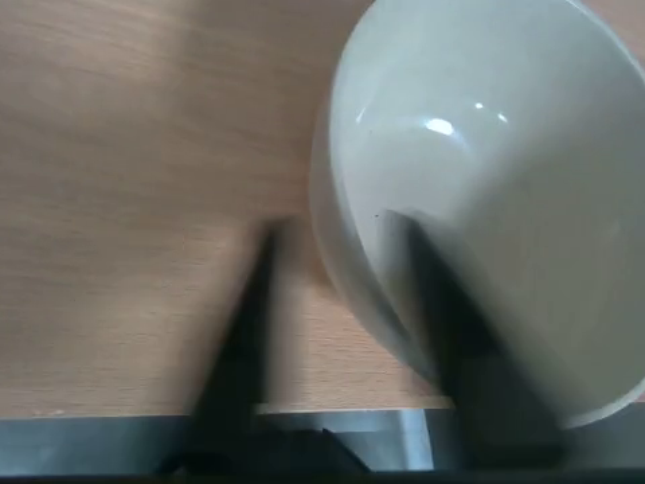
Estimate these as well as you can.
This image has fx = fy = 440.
Compute the norm of the vector from the bowl at (527, 230) to point (637, 98). Answer in inches. Reply in plain English.
Answer:
Point (637, 98) lies at a distance from the bowl at (527, 230) of about 2.1 in.
what is distance of point (637, 98) to the camera
Answer in inches. Reply in plain English.
Answer:
Seen from the camera, point (637, 98) lies at a depth of 5.6 in.
between point (125, 151) and point (594, 390) which is further from camera
Reply in plain English.
Answer:
Of point (125, 151) and point (594, 390), the more remote from the camera is point (125, 151).
